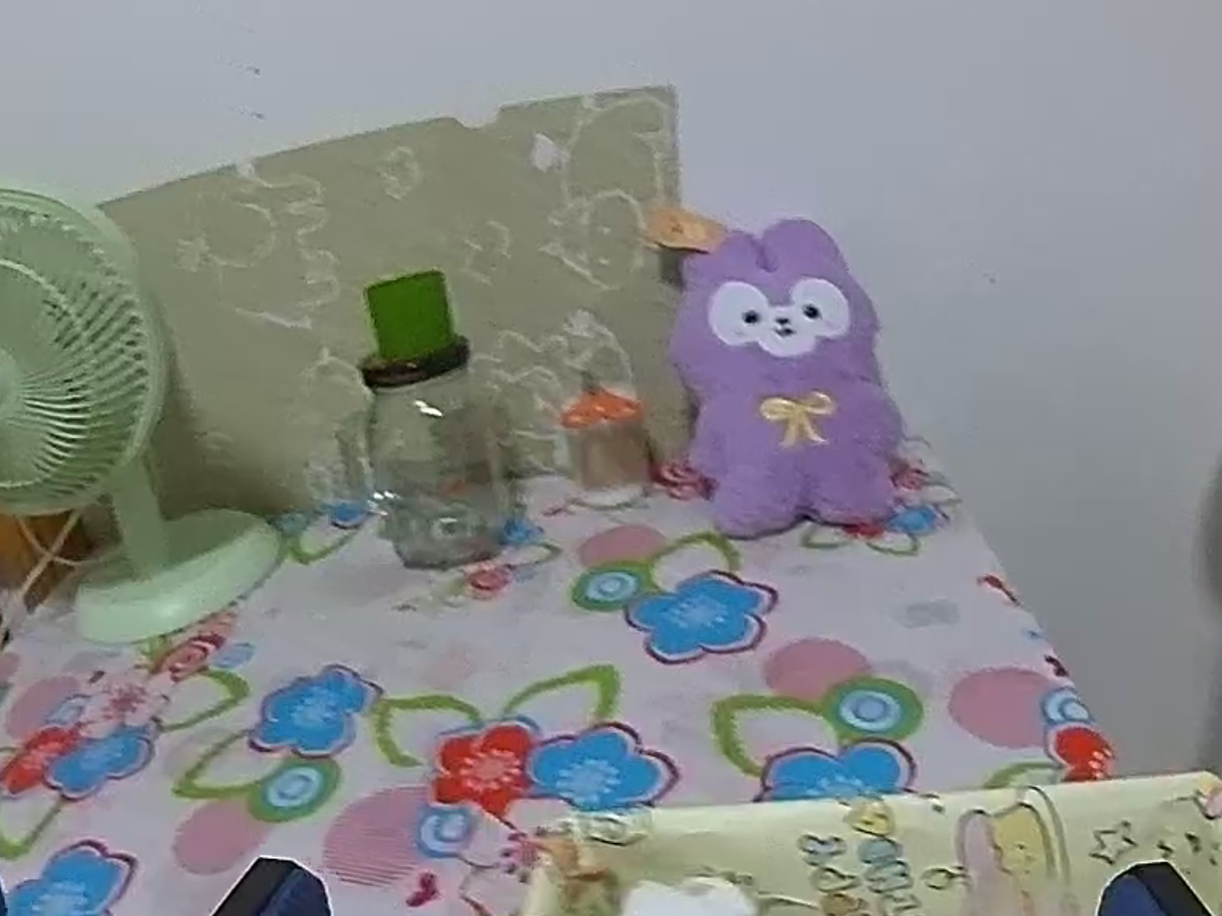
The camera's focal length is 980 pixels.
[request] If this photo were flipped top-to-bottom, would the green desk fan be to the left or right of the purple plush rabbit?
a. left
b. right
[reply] a
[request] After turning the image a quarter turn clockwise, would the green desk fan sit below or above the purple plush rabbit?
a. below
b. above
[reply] b
